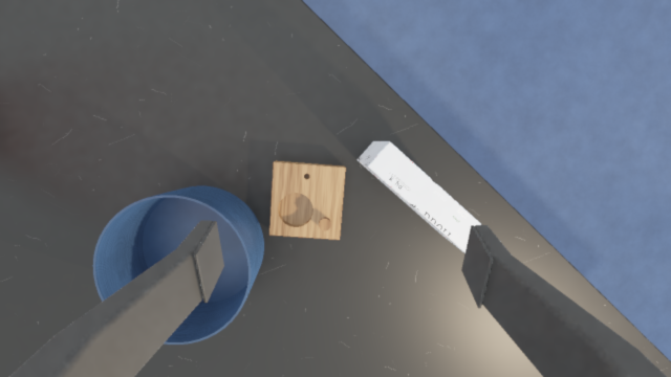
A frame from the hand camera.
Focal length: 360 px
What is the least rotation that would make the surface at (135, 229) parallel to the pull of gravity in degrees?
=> 2
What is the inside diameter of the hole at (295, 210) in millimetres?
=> 40
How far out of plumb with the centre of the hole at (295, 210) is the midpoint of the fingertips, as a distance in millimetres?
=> 55
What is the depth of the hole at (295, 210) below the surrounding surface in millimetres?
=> 12
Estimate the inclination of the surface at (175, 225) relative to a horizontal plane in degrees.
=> 0
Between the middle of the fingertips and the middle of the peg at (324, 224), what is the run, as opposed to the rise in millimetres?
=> 52
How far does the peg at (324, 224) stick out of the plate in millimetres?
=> 10
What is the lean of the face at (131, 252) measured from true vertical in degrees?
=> 2
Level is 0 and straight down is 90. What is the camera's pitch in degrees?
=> 82
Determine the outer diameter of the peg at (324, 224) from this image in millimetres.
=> 14
